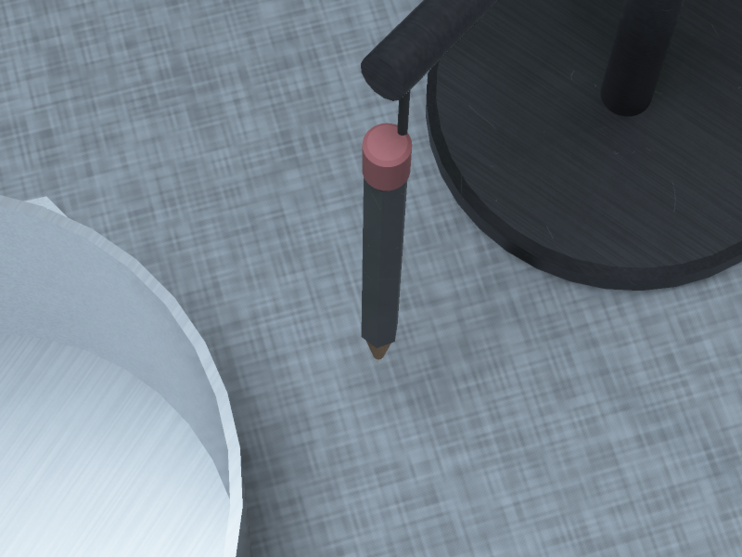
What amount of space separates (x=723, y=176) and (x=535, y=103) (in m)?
0.065

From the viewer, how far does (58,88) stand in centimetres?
56.1

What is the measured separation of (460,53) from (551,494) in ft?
0.489

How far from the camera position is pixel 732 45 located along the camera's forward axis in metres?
0.554

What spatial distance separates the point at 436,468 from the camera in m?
0.509

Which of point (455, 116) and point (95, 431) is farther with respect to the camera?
point (455, 116)

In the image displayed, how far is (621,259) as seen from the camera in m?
0.522

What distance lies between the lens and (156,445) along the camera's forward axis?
507mm

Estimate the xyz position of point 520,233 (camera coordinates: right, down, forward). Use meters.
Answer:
(0.047, -0.014, 0.526)

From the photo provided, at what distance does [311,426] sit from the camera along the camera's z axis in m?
0.514

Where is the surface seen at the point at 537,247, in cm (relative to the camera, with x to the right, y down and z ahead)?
(5.2, -1.0, 52.5)

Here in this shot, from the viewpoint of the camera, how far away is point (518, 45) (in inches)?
21.77

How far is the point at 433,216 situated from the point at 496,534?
107 millimetres

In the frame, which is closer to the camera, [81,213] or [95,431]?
[95,431]

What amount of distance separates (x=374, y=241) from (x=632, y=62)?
0.154 metres

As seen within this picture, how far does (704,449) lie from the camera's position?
1.681 ft

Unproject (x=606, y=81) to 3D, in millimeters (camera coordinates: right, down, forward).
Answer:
(75, -63, 535)

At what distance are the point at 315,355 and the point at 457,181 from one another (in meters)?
0.072

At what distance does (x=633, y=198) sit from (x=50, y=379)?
19.1 centimetres

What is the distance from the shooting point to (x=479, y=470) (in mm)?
509
